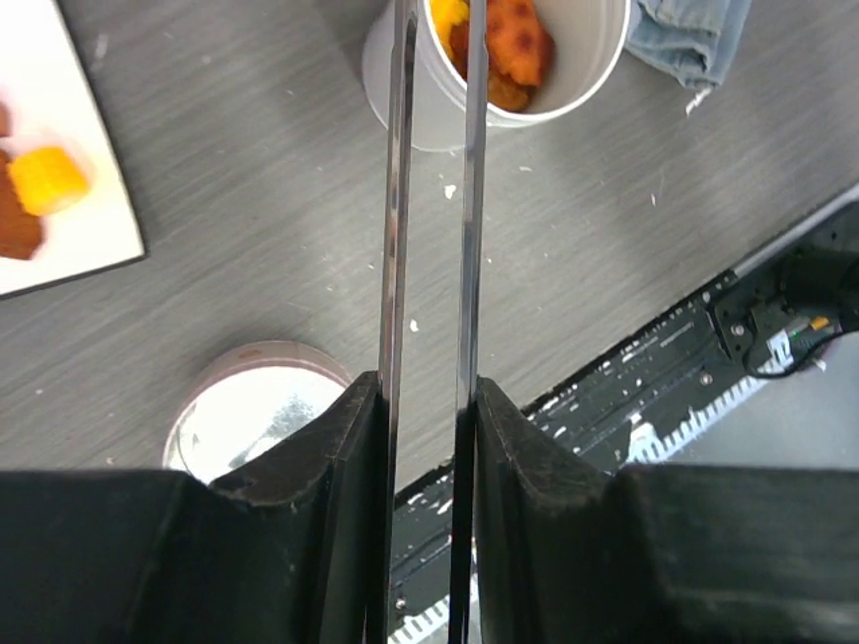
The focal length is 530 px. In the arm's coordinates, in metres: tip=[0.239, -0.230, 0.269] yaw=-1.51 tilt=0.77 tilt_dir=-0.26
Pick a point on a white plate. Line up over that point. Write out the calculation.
White plate: at (94, 235)
Where the gripper would land: (325, 294)
Offset right in the picture: about -0.143 m
Offset up in the picture: about 0.042 m
Picture right, in the arm's axes = (cos(yaw), sin(yaw)) = (cos(-1.51), sin(-1.51)) = (0.061, -0.998)
Picture up, in the arm's axes = (-sin(yaw), cos(yaw)) = (0.998, 0.061)
Move = offset right * picture right + offset up * picture up = -0.143 * (0.061, -0.998) + 0.042 * (0.998, 0.061) = (0.033, 0.145) m
New position = tip + move = (0.239, -0.230) + (0.033, 0.145) = (0.272, -0.085) m
Length of the move = sqrt(0.033^2 + 0.145^2) = 0.149 m
Lined up already (within 0.02 m)? 0.149 >= 0.02, so no
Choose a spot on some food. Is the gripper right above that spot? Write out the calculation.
Food: at (22, 235)
Where the gripper would land: (325, 294)
Offset right in the picture: about -0.179 m
Offset up in the picture: about 0.042 m
Picture right, in the arm's axes = (cos(yaw), sin(yaw)) = (cos(-1.51), sin(-1.51)) = (0.061, -0.998)
Picture up, in the arm's axes = (-sin(yaw), cos(yaw)) = (0.998, 0.061)
Move = offset right * picture right + offset up * picture up = -0.179 * (0.061, -0.998) + 0.042 * (0.998, 0.061) = (0.031, 0.181) m
New position = tip + move = (0.239, -0.230) + (0.031, 0.181) = (0.270, -0.049) m
Length of the move = sqrt(0.031^2 + 0.181^2) = 0.184 m
Lined up (within 0.02 m)? 0.184 >= 0.02, so no
